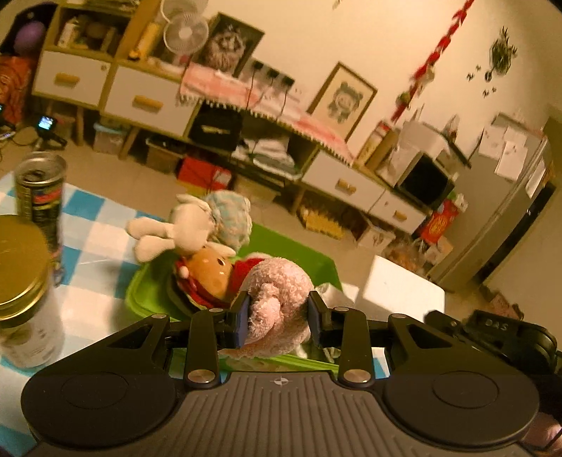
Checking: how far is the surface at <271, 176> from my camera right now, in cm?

117.9 cm

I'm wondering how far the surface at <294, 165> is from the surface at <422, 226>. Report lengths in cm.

108.8 cm

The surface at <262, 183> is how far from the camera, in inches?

47.0 in

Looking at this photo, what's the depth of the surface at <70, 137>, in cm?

84.1 cm

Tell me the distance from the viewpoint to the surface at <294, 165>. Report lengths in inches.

46.7 in

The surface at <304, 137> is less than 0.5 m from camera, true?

no

